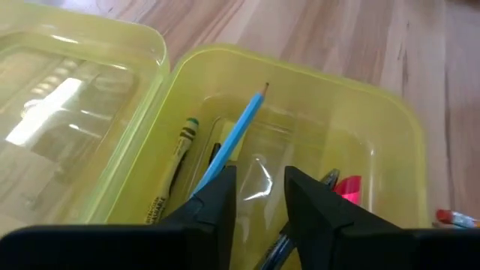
1. For an observer opposite the camera and looking at it, does the red pen at (x=346, y=186) appear to the right of the crayon at (x=175, y=162)?
no
2. If I crop a thin strip at a time from the left side, which of the crayon at (x=175, y=162) or the red pen at (x=346, y=186) stays in the picture longer?
the red pen
